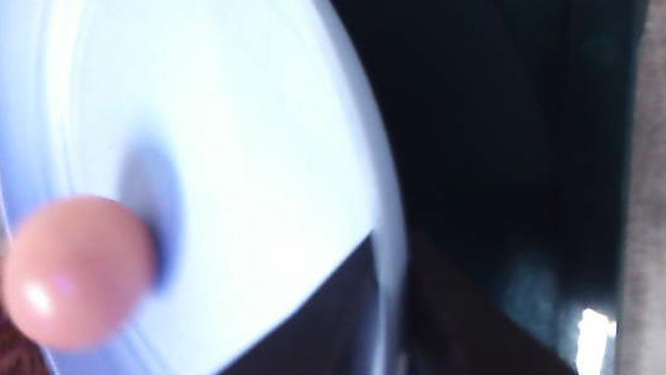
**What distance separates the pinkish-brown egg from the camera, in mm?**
around 167 millimetres

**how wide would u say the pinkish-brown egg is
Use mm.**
around 43 millimetres

